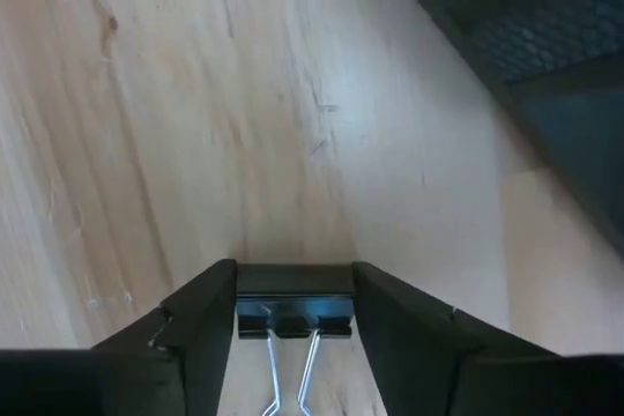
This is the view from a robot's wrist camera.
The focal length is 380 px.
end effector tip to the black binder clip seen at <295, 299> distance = 17 millimeters
